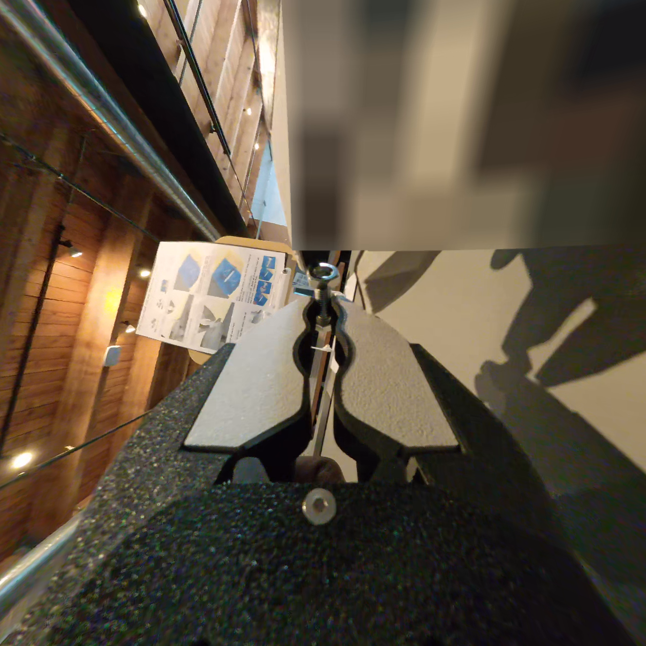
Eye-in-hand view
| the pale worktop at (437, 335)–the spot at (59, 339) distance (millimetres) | 4088 |
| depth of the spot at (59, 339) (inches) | 117.4 |
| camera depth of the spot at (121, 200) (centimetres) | 333.8 |
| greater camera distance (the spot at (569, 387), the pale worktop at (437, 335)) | pale worktop at (437, 335) |
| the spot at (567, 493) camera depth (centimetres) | 8.9 |
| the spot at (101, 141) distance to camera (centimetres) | 295.1 |
